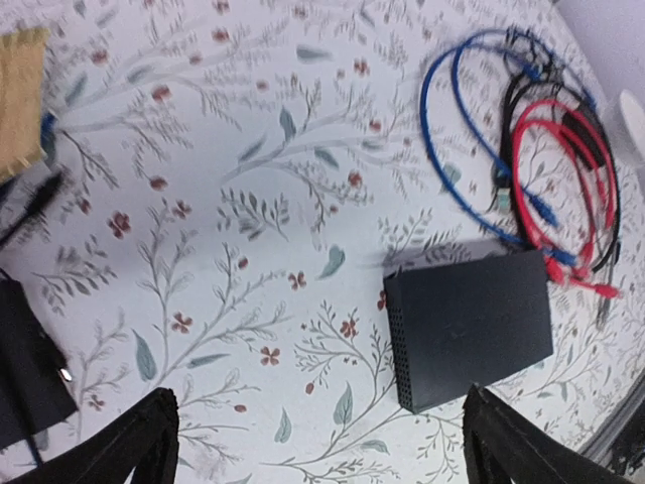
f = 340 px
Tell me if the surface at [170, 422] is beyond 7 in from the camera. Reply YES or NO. NO
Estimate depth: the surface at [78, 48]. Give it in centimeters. 21.7 cm
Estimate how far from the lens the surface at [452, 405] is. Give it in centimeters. 24.6 cm
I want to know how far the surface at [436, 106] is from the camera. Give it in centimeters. 29.4 cm
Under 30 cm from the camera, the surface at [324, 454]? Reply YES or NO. YES
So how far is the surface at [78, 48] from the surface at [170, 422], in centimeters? 30.4 cm
